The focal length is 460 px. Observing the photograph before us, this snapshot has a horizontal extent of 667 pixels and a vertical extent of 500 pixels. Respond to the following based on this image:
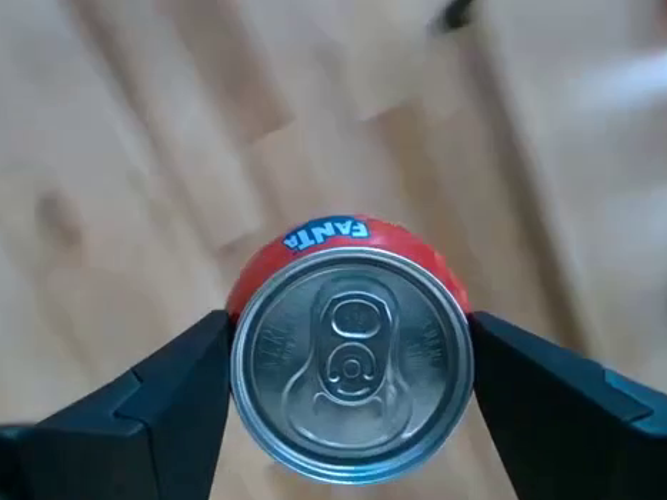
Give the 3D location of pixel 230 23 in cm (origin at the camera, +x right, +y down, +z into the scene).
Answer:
(-6.2, -13.6, 27.5)

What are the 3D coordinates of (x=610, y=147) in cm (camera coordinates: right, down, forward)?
(17.3, -6.4, 29.4)

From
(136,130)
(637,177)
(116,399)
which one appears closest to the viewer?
(116,399)

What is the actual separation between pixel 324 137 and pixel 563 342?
0.774 ft

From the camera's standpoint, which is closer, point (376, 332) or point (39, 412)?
point (376, 332)

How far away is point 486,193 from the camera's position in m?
0.327

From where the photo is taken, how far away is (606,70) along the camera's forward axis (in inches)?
11.29

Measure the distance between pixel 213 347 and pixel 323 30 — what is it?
257 mm

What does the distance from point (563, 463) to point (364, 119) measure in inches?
10.14

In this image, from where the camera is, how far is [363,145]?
0.992 feet

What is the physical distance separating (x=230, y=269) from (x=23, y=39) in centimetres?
17.3

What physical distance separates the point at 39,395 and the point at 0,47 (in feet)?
0.655

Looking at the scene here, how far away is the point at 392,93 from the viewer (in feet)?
0.996

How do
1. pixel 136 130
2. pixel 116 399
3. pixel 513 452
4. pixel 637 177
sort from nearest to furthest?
pixel 116 399, pixel 513 452, pixel 136 130, pixel 637 177

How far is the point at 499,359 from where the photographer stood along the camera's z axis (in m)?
0.089

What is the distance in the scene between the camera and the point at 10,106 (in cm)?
25.1

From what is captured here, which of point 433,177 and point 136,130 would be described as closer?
point 136,130

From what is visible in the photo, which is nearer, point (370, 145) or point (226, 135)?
point (226, 135)

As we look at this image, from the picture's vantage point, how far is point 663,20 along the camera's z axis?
292 millimetres

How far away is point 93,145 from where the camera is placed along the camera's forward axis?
263mm

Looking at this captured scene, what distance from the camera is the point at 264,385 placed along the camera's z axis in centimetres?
9.8

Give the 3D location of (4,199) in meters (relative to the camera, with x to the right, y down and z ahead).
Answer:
(-0.187, -0.029, 0.255)

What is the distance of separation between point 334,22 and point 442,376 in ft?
0.838
